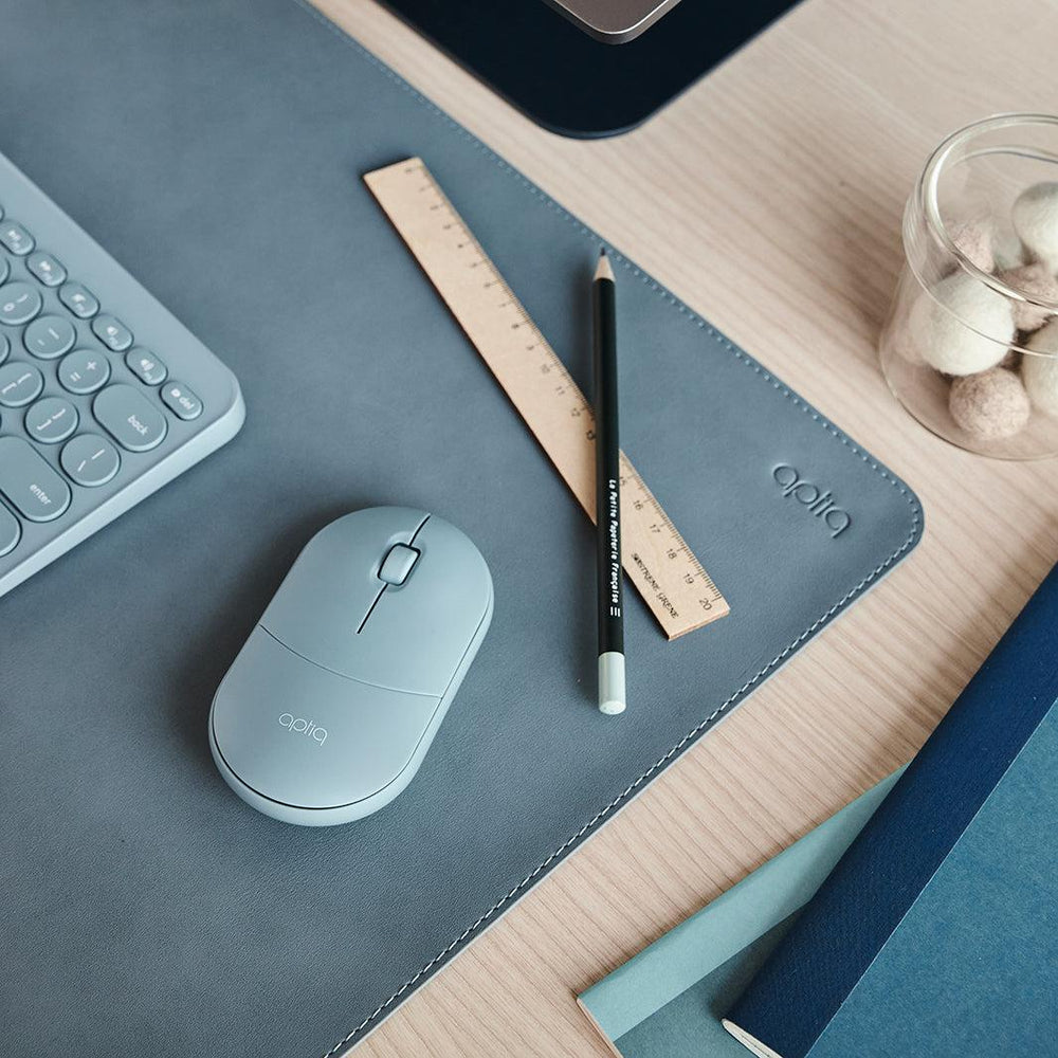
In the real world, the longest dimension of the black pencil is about 157 mm.
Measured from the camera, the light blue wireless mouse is 490 mm away.
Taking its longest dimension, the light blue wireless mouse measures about 104 mm.
